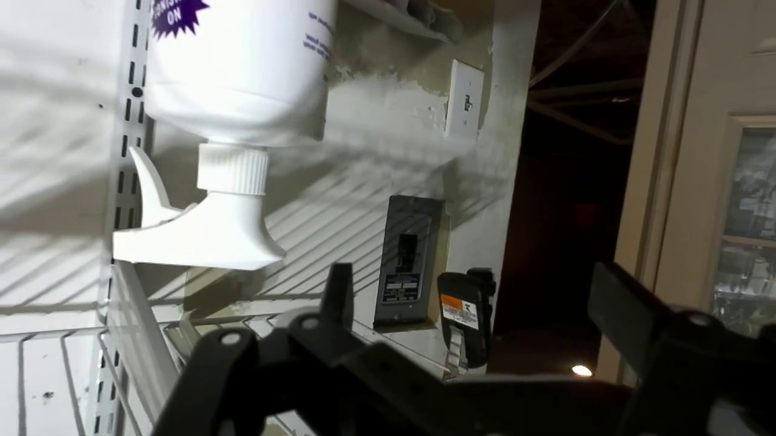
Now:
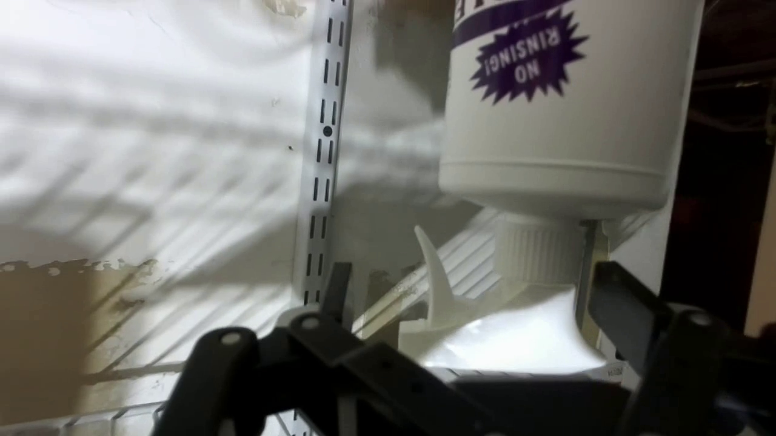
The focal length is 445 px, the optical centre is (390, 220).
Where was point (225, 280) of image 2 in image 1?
[23, 229]
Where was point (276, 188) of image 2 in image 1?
[84, 143]
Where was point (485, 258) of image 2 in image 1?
[320, 227]
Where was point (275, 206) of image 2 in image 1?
[83, 161]
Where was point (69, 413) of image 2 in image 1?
out of view
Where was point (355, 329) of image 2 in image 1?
[177, 285]
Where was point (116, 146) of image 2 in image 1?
out of view
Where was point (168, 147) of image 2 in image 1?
out of view
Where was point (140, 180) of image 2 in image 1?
out of view
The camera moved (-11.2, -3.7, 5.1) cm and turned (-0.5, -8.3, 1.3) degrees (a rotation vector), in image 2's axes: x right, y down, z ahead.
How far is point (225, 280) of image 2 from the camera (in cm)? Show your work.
In image 1: (23, 229)
Lens distortion: small
Corrected for the turn = (23, 229) rotated by (0.5, 8.3, -1.3) degrees = (121, 231)
Shift in x = 121 − 225 = -104 px
Pixels from centre = 121 − 390 = -269 px
Depth = (focal length × move right − pixels from centre × move ahead) / shift = (445 × (-11.2) − (-269) × 5.1) / (-104) = (-4984 − (-1371.9)) / (-104) = -3612.1 / (-104) = 34.7 cm
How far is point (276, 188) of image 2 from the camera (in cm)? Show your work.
In image 1: (84, 143)
Lens distortion: small
Corrected for the turn = (84, 143) rotated by (0.5, 8.3, -1.3) degrees = (169, 151)
Shift in x = 169 − 276 = -107 px
Pixels from centre = 169 − 390 = -221 px
Depth = (focal length × move right − pixels from centre × move ahead) / shift = (445 × (-11.2) − (-221) × 5.1) / (-107) = (-4984 − (-1127.1)) / (-107) = -3856.9 / (-107) = 36.0 cm
